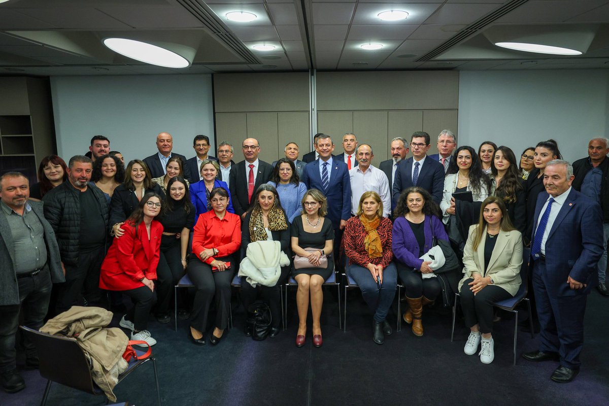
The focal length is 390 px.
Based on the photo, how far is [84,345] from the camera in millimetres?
2229

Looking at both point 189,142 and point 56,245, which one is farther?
point 189,142

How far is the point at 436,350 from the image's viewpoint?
11.1 ft

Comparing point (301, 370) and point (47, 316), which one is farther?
point (47, 316)

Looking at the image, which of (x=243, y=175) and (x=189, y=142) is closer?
(x=243, y=175)

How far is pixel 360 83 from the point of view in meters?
7.20

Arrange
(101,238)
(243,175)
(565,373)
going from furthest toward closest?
(243,175), (101,238), (565,373)

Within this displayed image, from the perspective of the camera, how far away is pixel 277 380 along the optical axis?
3.00 m

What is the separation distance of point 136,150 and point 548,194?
22.7 ft

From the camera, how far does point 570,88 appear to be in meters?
7.35

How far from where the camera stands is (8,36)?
4.49 m

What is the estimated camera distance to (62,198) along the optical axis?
11.1ft

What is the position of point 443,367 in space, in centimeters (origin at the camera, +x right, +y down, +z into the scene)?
(112, 132, 313)

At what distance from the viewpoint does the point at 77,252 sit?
345 centimetres

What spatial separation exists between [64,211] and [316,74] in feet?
16.7

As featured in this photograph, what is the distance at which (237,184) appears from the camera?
4.54 metres

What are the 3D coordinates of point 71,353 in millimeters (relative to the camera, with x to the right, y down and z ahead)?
(-1237, 800, 2070)

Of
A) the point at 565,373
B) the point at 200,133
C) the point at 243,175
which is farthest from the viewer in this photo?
the point at 200,133

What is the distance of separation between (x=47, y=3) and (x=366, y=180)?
347cm

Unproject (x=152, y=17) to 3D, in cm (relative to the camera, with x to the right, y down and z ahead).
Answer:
(-149, -182, 381)

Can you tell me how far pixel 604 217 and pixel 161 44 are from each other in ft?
19.0

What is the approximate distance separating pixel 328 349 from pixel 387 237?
46.4 inches

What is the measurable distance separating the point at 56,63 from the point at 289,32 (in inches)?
158
